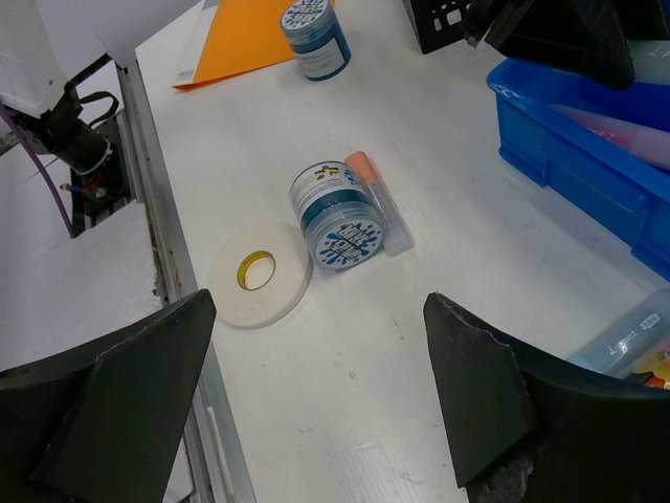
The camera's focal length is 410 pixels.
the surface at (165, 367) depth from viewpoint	4.3 inches
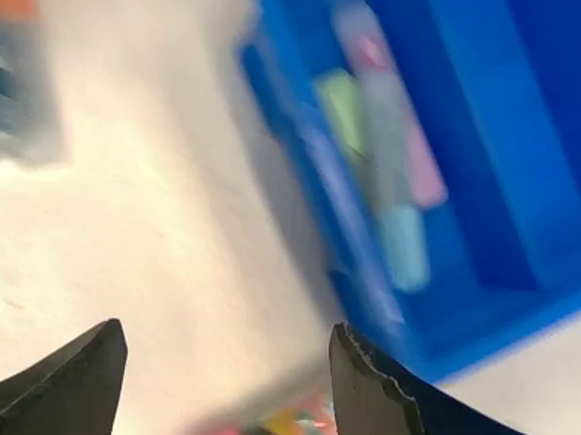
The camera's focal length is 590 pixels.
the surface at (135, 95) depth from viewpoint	12.7 inches
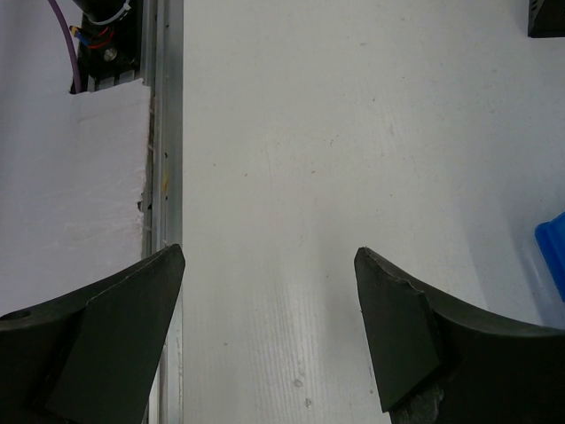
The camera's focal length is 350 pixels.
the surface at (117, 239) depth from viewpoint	13.9 inches
